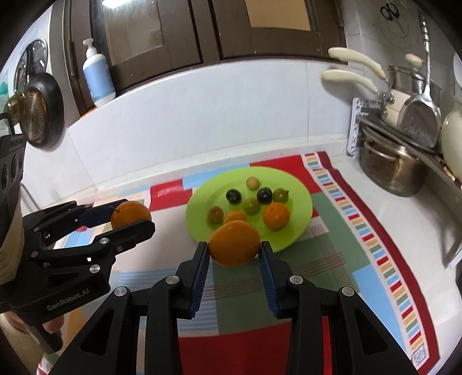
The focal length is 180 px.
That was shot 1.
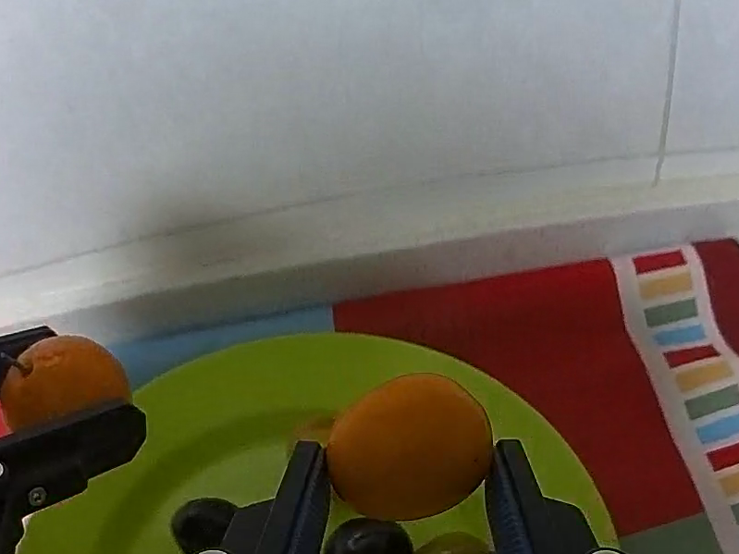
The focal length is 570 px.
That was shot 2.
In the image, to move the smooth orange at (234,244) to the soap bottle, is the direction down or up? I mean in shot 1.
up
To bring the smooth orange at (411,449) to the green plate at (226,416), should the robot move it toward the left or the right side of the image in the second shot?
left
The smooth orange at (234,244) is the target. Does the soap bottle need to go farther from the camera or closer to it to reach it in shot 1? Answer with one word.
closer
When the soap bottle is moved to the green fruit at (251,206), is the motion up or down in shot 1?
down
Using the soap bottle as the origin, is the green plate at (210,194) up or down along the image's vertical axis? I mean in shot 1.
down
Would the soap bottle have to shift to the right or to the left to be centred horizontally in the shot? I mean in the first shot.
right
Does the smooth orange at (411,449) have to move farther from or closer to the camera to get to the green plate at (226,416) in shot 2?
farther
